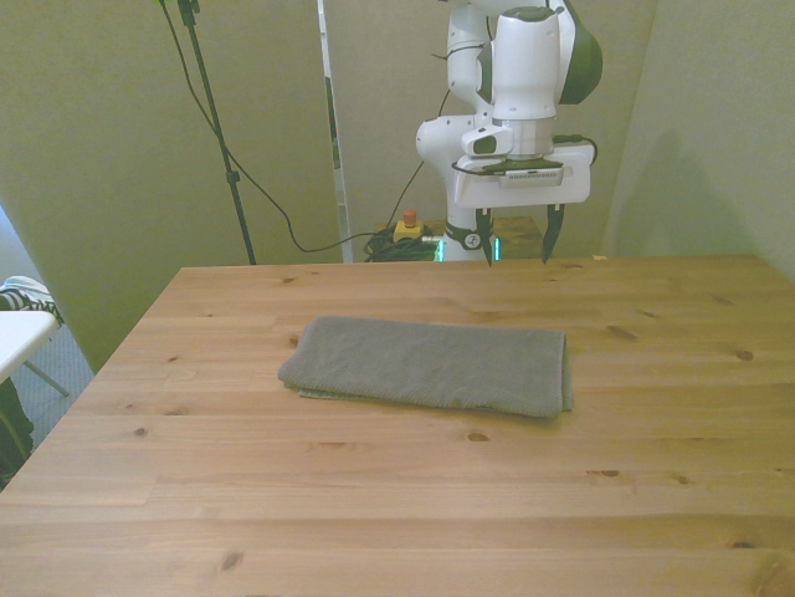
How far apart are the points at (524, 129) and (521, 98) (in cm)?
3.9
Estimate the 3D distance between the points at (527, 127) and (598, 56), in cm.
16.9
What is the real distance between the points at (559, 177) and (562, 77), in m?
0.14
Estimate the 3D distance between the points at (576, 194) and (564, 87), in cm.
15.4
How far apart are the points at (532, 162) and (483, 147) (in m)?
0.07
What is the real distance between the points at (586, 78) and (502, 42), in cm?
15.4
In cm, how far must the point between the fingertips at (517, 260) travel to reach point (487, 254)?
5.4
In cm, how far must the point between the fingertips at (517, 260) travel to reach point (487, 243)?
6.3
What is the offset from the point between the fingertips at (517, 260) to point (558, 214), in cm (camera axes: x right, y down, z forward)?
5.0, -6.5, -4.8
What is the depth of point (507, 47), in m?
0.62
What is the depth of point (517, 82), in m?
0.63
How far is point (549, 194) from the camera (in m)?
0.71
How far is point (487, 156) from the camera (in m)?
0.68
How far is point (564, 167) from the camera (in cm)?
69.8
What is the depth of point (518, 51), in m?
0.61
